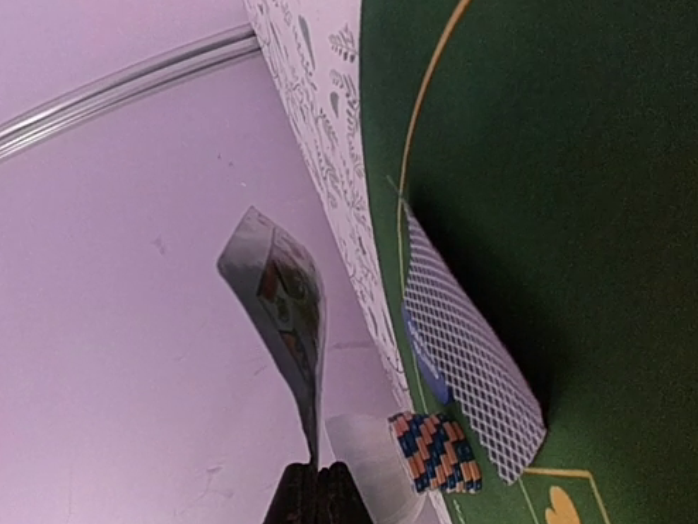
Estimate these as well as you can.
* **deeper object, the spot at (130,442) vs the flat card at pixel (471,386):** the spot at (130,442)
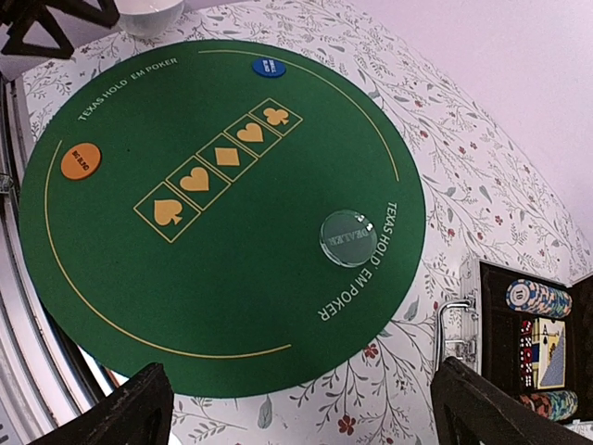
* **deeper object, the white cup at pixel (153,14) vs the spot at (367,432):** the white cup at pixel (153,14)
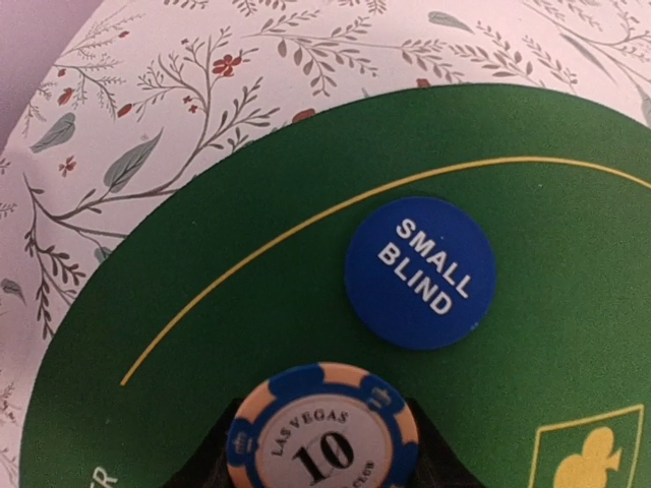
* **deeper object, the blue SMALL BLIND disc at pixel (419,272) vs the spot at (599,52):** the spot at (599,52)
